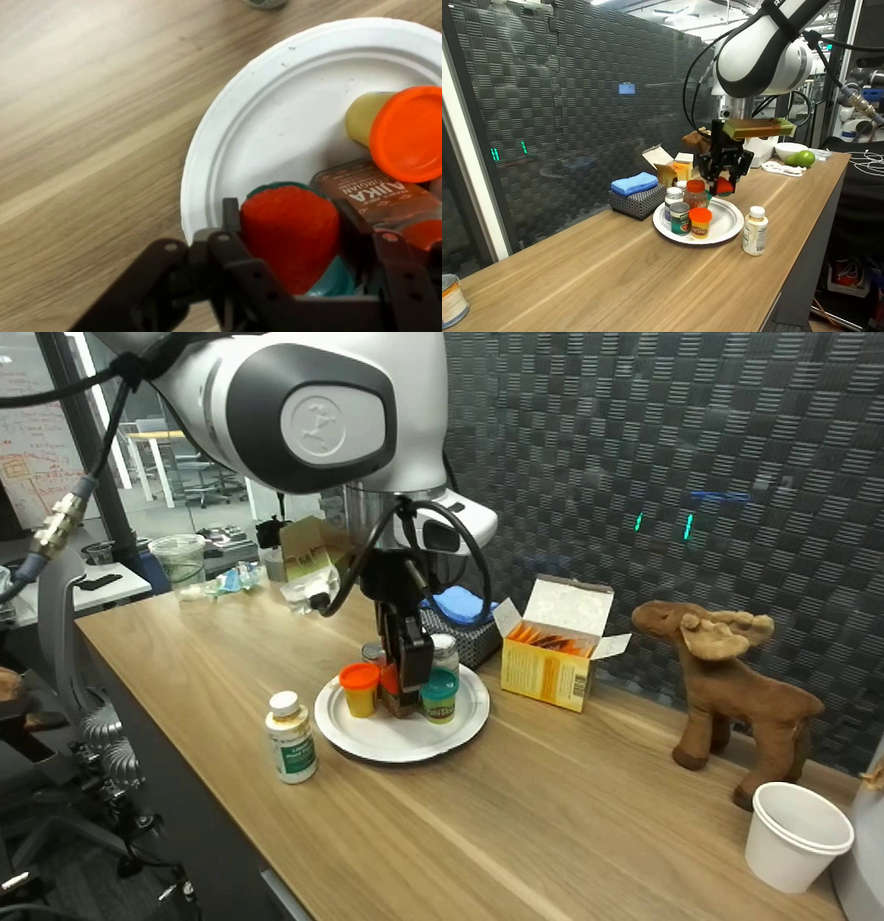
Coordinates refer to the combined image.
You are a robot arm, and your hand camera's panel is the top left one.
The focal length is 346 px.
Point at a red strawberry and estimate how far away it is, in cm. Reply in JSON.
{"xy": [289, 232], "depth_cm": 14.4}
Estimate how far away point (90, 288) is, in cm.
26.2
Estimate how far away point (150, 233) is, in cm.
25.1
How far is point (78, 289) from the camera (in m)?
0.261
